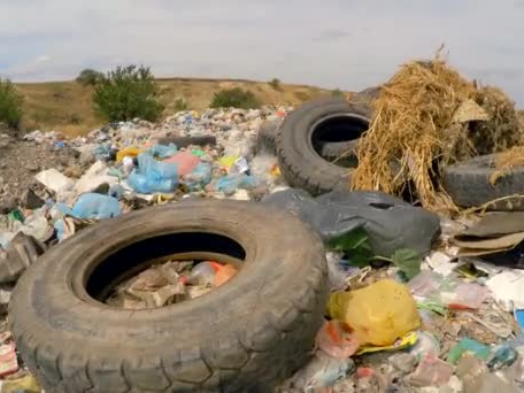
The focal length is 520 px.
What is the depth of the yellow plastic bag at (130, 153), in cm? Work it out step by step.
Endpoints: (116, 156), (140, 149)
Physical size ≈ 29.2 cm
Size in the image = √((140 - 116)² + (156 - 149)²) = 25 px
Distance from the camera = focal length · physical size / size in the image = 520 · 29.2 / 25 = 607.4 cm
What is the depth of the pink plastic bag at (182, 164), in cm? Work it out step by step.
Endpoints: (174, 154), (192, 171)
Physical size ≈ 25.5 cm
Size in the image = √((192 - 174)² + (171 - 154)²) = 25 px
Distance from the camera = focal length · physical size / size in the image = 520 · 25.5 / 25 = 530.4 cm
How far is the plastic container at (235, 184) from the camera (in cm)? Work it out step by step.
Endpoints: (215, 188), (255, 177)
Physical size ≈ 39.9 cm
Size in the image = √((255 - 215)² + (188 - 177)²) = 41 px
Distance from the camera = focal length · physical size / size in the image = 520 · 39.9 / 41 = 506.0 cm
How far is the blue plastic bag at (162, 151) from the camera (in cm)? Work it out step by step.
Endpoints: (147, 151), (177, 150)
Physical size ≈ 34.7 cm
Size in the image = √((177 - 147)² + (151 - 150)²) = 30 px
Distance from the camera = focal length · physical size / size in the image = 520 · 34.7 / 30 = 601.5 cm
